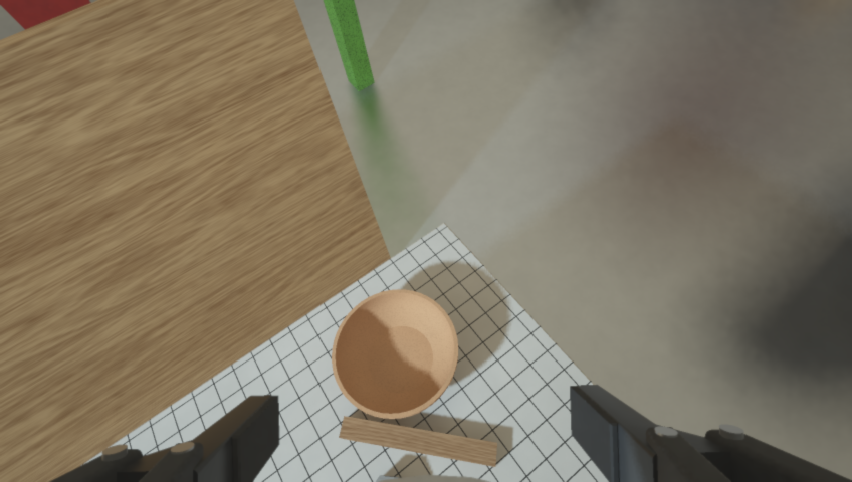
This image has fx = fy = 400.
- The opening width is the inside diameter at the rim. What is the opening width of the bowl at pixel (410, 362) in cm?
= 11.2
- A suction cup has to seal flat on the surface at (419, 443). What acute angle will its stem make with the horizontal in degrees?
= 90
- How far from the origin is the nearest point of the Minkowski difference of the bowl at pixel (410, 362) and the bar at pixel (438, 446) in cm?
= 1.1
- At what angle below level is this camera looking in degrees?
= 59
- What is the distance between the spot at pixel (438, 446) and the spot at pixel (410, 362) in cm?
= 8.1
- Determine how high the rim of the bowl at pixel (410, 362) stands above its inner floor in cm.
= 3.6
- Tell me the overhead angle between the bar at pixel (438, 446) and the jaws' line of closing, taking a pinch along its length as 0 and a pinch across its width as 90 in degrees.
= 11
